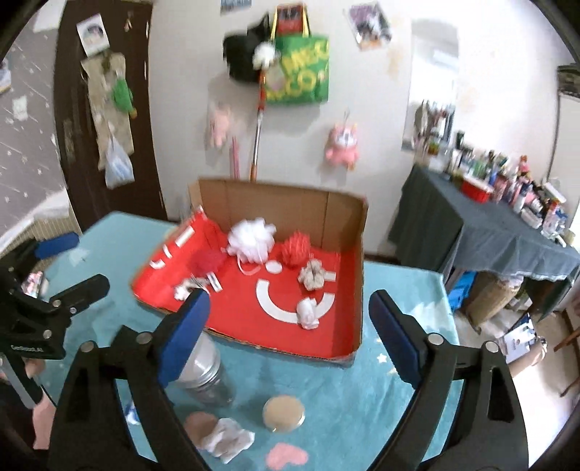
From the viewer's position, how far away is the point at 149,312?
1.040ft

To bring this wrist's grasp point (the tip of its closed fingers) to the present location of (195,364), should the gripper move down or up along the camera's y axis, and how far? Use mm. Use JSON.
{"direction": "down", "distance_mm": 74}

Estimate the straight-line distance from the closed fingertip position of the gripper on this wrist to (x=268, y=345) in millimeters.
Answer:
205

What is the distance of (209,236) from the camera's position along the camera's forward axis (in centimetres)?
47.3

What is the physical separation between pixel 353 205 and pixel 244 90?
110.9 centimetres

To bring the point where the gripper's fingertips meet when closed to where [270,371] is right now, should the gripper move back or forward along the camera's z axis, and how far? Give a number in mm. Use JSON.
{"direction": "forward", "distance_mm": 130}

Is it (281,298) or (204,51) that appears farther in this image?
(204,51)

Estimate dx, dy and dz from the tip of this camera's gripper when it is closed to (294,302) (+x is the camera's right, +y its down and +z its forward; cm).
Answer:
(1.0, 8.2, 22.9)

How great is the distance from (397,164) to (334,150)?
1.250 feet

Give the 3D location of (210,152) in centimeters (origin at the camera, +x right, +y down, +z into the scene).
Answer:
(-52.0, -53.0, 138.4)

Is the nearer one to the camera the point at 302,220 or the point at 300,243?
the point at 300,243

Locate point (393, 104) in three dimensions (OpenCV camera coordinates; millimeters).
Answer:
(558, -673, 956)

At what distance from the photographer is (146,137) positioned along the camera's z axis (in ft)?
4.421

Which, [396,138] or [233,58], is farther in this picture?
[396,138]

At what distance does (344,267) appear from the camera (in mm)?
425

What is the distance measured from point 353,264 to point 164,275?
353mm

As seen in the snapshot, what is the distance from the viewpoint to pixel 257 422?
0.641 ft

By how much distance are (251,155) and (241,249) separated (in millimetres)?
1054

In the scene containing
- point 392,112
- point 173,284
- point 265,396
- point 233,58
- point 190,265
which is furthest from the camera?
point 392,112

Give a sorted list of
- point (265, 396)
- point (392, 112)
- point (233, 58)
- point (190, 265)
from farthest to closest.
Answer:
1. point (392, 112)
2. point (233, 58)
3. point (190, 265)
4. point (265, 396)

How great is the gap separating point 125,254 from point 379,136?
1.239 metres

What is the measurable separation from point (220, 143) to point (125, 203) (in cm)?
82.9

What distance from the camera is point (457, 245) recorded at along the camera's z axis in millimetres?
577

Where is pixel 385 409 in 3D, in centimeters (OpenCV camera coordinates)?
(12.6, 23.3, 20.1)

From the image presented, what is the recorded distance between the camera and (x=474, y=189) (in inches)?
28.08

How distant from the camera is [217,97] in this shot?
116.0 cm

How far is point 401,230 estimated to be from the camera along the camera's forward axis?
116.5 centimetres
